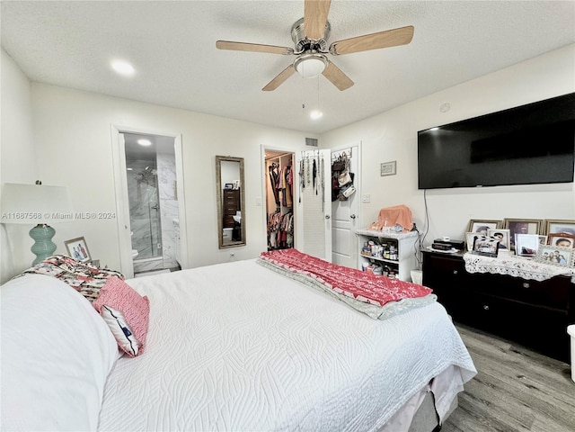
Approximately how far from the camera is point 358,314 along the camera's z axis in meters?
1.18

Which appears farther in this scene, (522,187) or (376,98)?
(376,98)

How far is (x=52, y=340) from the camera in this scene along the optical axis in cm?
67

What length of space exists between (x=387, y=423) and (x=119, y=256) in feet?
9.77

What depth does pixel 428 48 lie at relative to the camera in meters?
1.91

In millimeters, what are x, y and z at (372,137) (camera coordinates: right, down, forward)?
(1266, -1172, 3467)

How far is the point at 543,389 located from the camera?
1.53 m

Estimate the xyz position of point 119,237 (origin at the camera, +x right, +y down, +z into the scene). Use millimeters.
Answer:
(-1953, 246, 2711)

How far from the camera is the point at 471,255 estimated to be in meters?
2.20

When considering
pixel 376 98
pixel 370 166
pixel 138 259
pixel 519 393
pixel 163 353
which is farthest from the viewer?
pixel 138 259

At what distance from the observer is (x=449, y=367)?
132 centimetres

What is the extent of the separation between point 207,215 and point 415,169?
9.32 ft

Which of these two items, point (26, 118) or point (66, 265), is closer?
point (66, 265)

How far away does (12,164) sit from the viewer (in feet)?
6.01

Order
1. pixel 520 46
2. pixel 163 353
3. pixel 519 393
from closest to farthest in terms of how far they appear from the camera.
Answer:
1. pixel 163 353
2. pixel 519 393
3. pixel 520 46

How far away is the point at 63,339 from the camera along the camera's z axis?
2.30 feet

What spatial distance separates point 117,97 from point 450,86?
376 centimetres

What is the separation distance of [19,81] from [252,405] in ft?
10.3

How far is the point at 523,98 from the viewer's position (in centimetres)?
216

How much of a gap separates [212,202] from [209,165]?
53 centimetres

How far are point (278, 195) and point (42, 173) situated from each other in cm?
325

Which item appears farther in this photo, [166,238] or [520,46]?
[166,238]

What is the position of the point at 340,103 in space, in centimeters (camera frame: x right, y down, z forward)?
(68, -143, 294)
